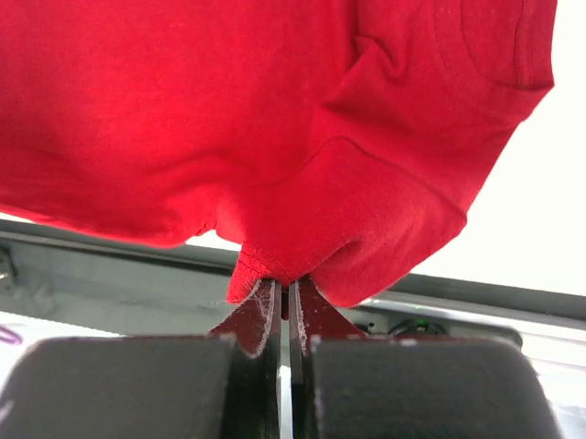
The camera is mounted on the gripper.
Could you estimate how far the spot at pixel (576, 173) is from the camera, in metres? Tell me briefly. Roughly 0.30 m from the viewpoint.
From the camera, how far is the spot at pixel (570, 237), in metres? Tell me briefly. Approximately 0.32 m.
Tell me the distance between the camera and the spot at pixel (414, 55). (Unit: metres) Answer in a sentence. It's roughly 0.27 m from the lens.
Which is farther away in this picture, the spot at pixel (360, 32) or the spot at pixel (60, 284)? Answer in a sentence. The spot at pixel (60, 284) is further.
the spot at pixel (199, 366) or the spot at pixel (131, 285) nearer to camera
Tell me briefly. Should be the spot at pixel (199, 366).
